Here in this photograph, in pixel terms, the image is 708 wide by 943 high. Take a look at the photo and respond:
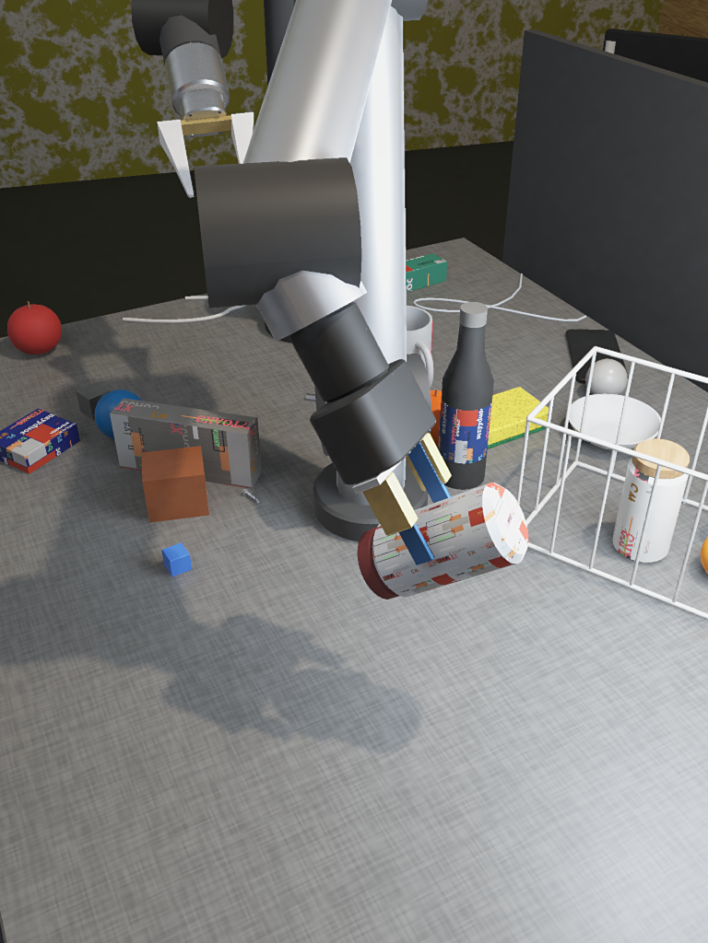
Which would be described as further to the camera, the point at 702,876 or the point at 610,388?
the point at 610,388

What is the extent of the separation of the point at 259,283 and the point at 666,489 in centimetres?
51.4

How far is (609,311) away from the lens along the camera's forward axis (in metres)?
1.61

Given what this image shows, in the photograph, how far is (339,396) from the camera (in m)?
0.70

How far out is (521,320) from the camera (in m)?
1.50

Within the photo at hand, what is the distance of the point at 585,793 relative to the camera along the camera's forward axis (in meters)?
0.79

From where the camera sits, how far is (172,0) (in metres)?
1.09

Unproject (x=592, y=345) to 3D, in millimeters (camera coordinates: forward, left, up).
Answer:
(1411, -363, 192)

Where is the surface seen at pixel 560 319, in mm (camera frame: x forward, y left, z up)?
(1493, -334, 246)

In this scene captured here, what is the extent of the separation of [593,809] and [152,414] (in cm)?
66.6

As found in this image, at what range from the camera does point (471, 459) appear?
1.11 metres

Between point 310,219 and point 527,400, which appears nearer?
point 310,219

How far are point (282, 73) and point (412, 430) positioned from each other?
300 mm

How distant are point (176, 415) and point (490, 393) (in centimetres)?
37.8

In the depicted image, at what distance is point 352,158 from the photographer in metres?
0.87

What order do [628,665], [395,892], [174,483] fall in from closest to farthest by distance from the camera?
[395,892] → [628,665] → [174,483]

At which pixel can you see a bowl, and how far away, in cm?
[608,419], 125.2 cm

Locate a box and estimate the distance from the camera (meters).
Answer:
[189, 429], 1.111 meters

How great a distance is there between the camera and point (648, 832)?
76.4cm
